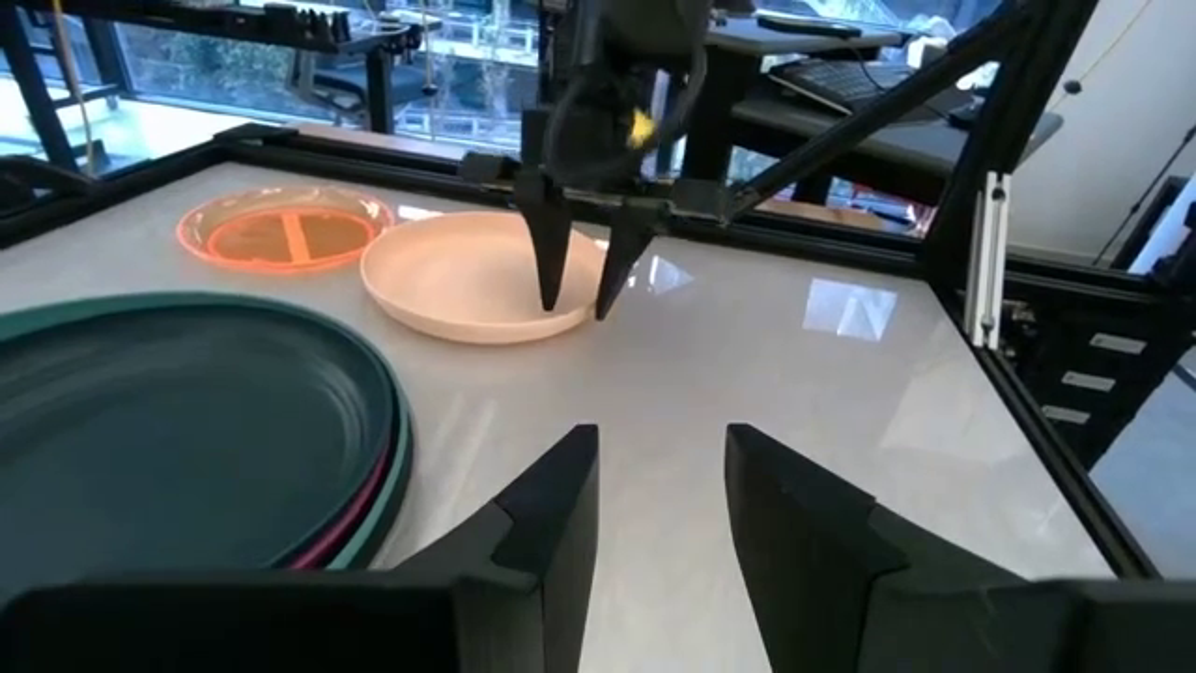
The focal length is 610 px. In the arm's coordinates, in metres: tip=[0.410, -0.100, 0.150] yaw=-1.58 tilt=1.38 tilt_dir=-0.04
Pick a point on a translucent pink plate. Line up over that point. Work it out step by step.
Translucent pink plate: pixel (451, 262)
Spot straight below the gripper: below the picture
Gap right in the picture ≈ -0.115 m
Gap up in the picture ≈ 0.367 m
Picture right, in the arm's axes = (cos(yaw), sin(yaw)) = (cos(-1.58), sin(-1.58)) = (-0.009, -1.000)
Picture up, in the arm's axes = (-sin(yaw), cos(yaw)) = (1.000, -0.009)
Move = gap right · picture right + gap up · picture up = -0.115 · (-0.009, -1.000) + 0.367 · (1.000, -0.009) = (0.368, 0.112) m
New position = tip + move = (0.410, -0.100) + (0.368, 0.112) = (0.778, 0.012) m
Distance to move = √(0.368² + 0.112²) = 0.385 m
Lined up before the move (within 0.02 m)? 0.385 ≥ 0.02, so no
